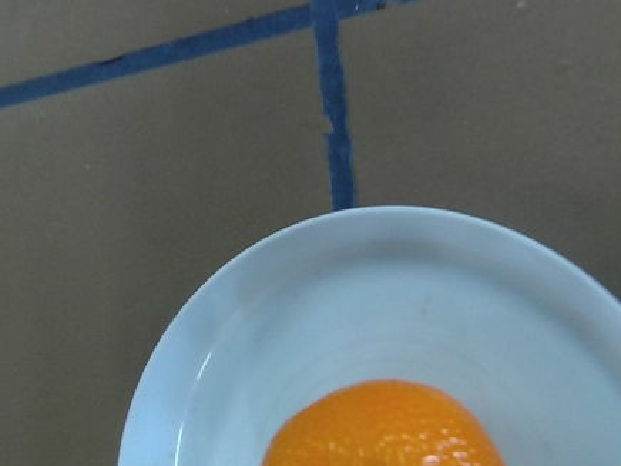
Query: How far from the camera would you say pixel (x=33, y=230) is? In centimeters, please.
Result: 28.9 cm
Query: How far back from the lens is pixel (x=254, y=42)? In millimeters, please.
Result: 261 mm
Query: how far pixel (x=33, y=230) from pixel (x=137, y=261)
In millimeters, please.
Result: 55 mm
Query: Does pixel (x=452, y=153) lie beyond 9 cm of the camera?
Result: yes
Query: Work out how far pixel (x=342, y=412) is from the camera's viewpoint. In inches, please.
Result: 7.4 in
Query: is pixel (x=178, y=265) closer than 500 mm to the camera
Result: yes
